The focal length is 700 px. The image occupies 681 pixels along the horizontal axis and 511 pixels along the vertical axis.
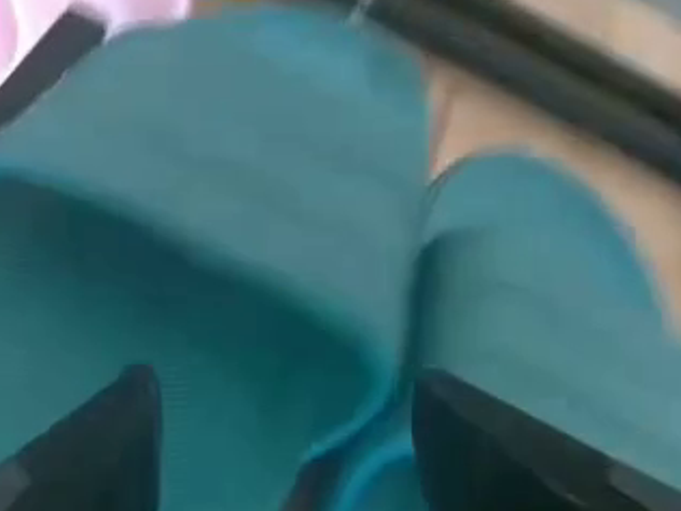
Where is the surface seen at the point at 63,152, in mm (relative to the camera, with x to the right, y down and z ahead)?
(-55, -21, 135)

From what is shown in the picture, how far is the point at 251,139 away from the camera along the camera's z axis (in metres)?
0.157

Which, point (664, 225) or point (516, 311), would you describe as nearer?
point (516, 311)

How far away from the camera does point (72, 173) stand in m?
0.130

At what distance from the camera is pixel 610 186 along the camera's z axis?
0.541m

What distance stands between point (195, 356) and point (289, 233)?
0.044m

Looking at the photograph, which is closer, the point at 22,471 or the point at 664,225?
the point at 22,471

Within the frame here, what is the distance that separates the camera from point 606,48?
2.022 ft

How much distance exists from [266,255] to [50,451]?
0.068m

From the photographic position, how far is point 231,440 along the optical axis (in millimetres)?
157

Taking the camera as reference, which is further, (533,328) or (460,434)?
(533,328)

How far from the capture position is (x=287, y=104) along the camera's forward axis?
0.173 m

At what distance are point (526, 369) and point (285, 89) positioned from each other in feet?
0.283

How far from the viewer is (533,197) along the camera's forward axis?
234mm

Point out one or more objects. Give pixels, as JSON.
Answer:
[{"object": "green slides", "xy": [244, 285]}]

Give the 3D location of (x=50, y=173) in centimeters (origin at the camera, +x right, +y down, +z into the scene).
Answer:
(-5.6, -1.6, 12.9)

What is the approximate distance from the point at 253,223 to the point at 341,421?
2.03 inches

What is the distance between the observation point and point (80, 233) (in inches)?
6.56
